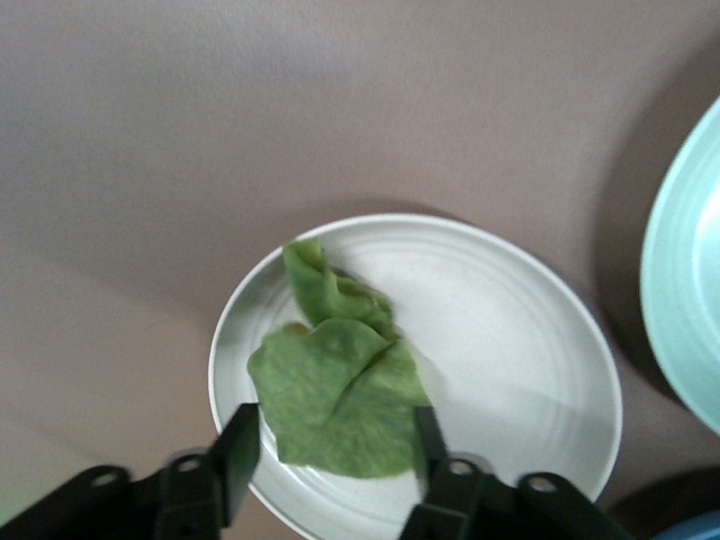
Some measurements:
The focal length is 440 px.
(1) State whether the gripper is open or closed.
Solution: The gripper is open, with its two fingers apart.
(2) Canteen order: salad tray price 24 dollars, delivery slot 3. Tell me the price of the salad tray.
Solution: The salad tray costs 24 dollars.
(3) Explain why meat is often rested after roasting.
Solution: Resting lets the juices settle back through the meat so that fewer run out when it is cut.
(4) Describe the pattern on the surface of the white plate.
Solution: Faint concentric rings
(5) Looking at this photo, what's the depth of the crinkled green lettuce at (336, 389) in centimeters?
Solution: 21.7 centimetres
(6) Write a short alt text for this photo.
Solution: A black gripper reaches over a green lettuce leaf on a white plate.
